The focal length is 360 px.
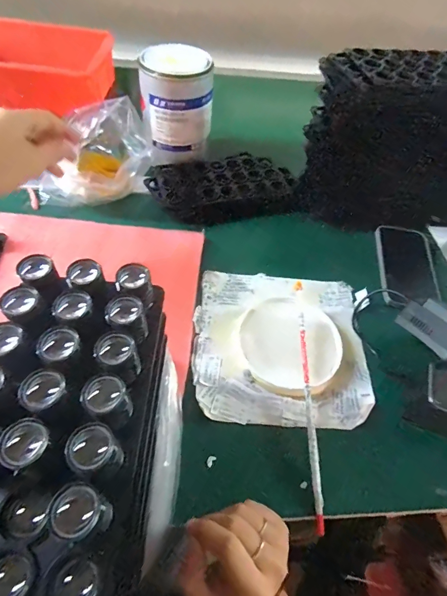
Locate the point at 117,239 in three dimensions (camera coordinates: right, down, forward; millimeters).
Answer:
(-137, -75, 458)

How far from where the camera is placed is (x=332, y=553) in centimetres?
54.8

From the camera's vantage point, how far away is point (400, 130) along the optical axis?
0.476 metres

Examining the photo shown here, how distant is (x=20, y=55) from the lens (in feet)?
2.215

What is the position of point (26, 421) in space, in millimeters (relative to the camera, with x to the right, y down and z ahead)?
(-98, 61, 177)

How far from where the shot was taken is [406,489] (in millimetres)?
381

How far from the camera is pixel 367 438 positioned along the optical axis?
16.47 inches

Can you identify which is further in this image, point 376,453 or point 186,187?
point 186,187

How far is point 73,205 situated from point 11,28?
1.389ft

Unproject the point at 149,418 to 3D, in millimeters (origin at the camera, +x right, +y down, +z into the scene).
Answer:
(-63, 102, 302)

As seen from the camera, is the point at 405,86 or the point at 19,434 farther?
the point at 405,86

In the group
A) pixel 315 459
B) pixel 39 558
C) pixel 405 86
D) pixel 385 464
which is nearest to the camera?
pixel 39 558

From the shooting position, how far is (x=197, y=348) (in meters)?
0.406

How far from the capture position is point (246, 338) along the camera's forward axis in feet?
1.331

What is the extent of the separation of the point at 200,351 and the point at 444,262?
1.266ft

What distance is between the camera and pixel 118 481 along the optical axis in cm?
28.6

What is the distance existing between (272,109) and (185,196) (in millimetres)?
469

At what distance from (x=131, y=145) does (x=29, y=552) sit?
0.528 metres

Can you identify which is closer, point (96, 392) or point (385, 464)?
point (96, 392)

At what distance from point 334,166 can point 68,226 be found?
38.2cm

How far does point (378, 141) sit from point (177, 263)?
319 millimetres

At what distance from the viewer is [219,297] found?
450mm

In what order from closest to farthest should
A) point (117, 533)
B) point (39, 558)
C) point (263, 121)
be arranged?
point (39, 558), point (117, 533), point (263, 121)
